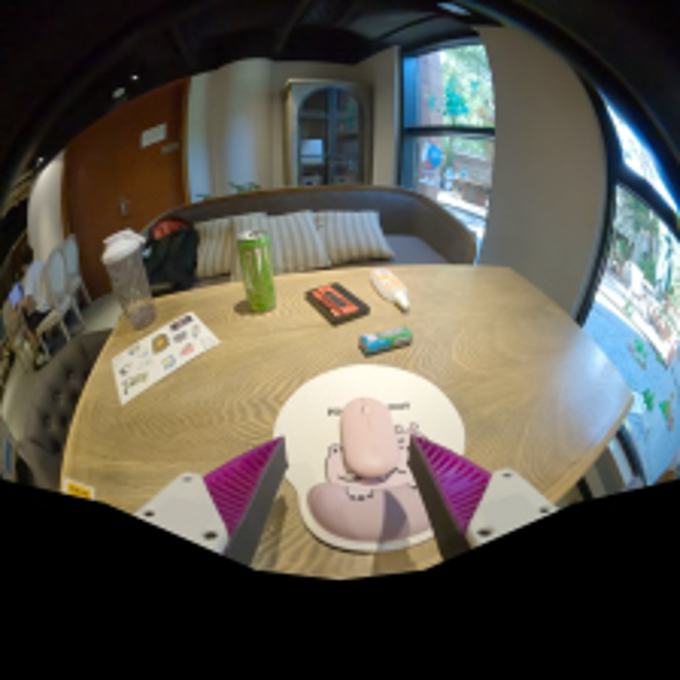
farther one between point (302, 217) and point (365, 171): Point (365, 171)
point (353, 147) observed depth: 2.30 m
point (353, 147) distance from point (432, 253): 1.92 m
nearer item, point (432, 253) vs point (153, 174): Point (432, 253)
